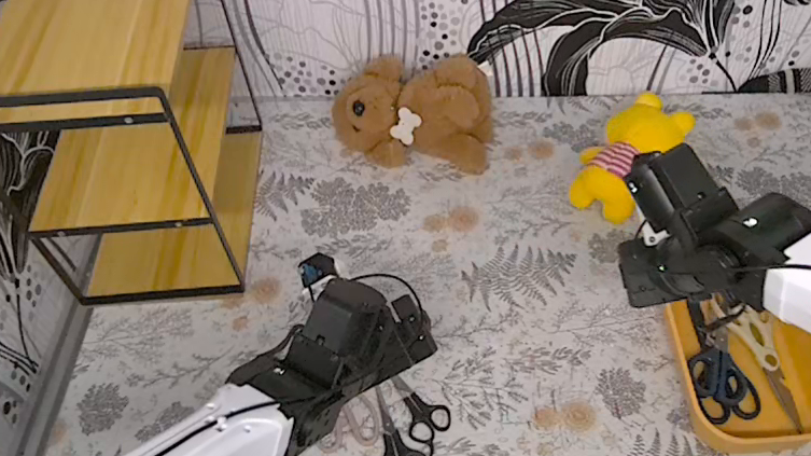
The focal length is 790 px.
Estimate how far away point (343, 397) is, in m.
0.67
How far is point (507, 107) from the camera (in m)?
1.24
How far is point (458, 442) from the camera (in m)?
0.89
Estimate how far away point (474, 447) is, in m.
0.89
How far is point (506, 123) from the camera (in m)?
1.21
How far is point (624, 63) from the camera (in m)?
1.23
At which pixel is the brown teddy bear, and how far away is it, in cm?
(443, 116), 108.0 cm
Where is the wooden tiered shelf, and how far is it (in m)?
(123, 47), 0.808 m
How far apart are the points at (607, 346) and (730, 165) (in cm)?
35.9
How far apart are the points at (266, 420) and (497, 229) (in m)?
0.54
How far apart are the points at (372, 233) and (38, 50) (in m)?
0.46
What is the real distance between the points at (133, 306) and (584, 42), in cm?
73.6
